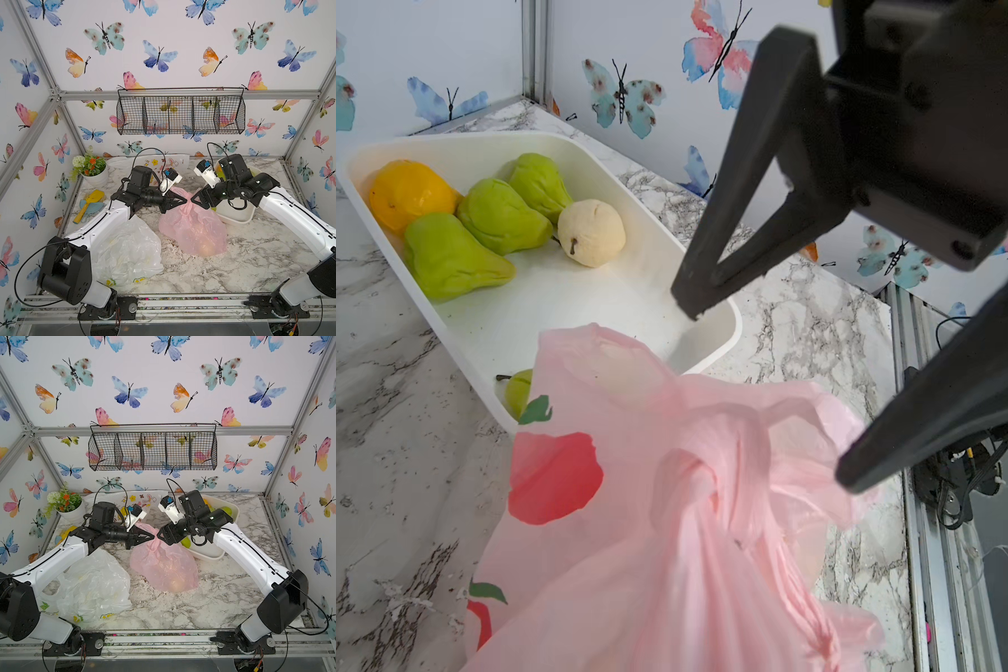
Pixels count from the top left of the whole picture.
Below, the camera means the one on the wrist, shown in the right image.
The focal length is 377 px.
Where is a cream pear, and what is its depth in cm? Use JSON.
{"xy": [591, 233], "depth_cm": 40.4}
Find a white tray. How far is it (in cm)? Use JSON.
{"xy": [354, 169], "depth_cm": 33.2}
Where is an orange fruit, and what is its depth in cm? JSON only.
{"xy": [409, 195], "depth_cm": 34.2}
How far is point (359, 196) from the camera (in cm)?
30.8
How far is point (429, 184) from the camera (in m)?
0.351
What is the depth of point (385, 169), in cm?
34.3
